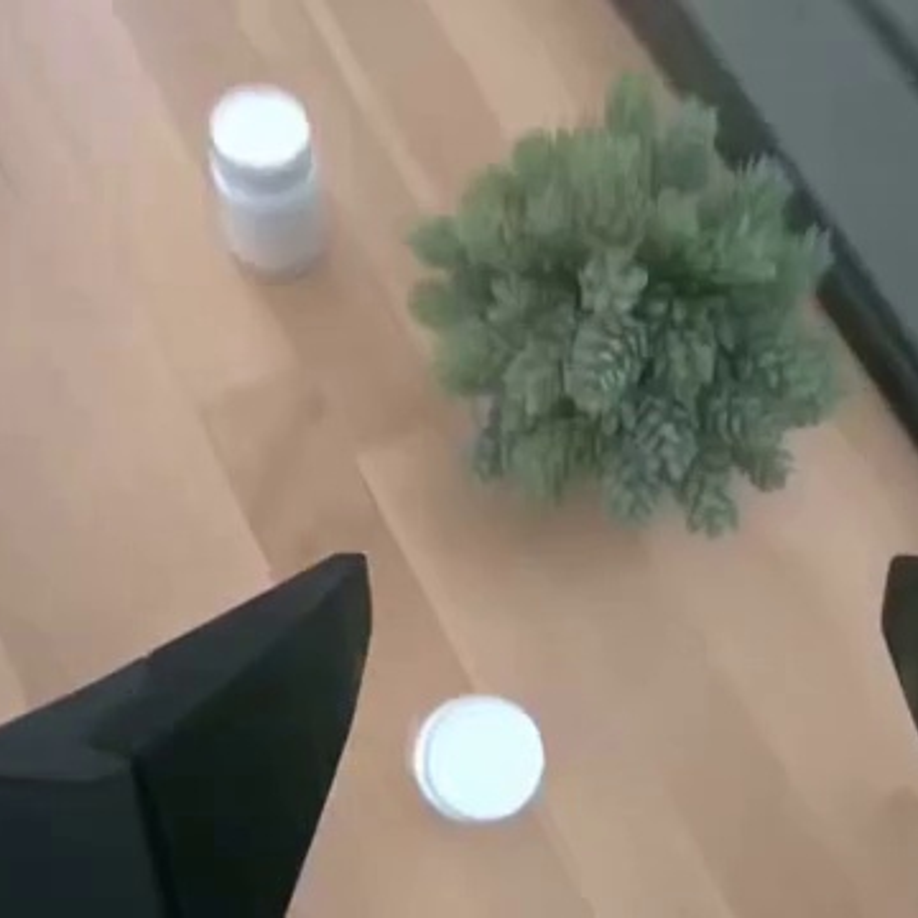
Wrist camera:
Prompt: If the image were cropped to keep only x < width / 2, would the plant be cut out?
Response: yes

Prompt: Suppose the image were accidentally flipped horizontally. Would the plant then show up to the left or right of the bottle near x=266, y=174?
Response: left

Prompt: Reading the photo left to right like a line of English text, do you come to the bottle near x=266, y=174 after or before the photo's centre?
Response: before

